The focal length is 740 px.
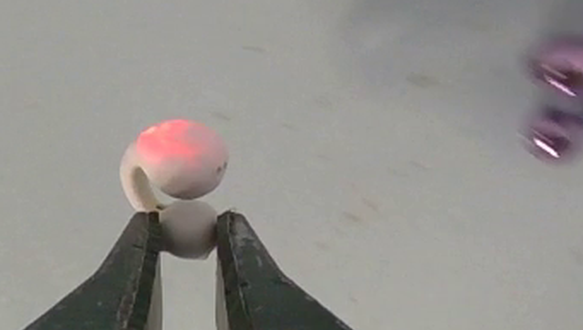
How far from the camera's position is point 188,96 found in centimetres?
19.2

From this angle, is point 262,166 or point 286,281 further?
point 262,166

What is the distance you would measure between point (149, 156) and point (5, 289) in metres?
0.11

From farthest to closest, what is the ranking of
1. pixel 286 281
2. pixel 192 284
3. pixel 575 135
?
pixel 192 284 > pixel 575 135 > pixel 286 281

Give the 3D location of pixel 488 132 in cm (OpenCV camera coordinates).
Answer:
(4.7, -0.8, 18.6)

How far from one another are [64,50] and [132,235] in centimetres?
8.5

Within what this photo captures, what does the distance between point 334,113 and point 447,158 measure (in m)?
0.03

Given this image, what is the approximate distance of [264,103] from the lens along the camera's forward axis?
0.19 metres

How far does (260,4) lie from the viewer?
0.18 m

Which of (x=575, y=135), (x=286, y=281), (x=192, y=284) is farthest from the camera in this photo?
(x=192, y=284)

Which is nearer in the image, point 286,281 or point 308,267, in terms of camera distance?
point 286,281

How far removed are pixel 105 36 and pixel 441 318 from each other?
116mm

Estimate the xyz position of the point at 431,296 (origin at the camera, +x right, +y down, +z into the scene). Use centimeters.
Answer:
(3.6, 3.5, 20.1)

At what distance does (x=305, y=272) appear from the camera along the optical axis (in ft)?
0.67

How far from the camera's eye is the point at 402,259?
0.651 ft

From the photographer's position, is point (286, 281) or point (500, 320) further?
point (500, 320)

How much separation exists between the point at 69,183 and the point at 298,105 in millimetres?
69

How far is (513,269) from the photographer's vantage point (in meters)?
0.20

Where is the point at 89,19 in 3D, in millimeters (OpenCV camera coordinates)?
(-53, -38, 188)

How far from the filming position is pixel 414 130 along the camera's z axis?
0.19 metres

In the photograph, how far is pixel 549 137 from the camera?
184mm

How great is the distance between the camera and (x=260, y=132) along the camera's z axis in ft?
0.63

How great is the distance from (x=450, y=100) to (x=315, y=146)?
3.5 centimetres
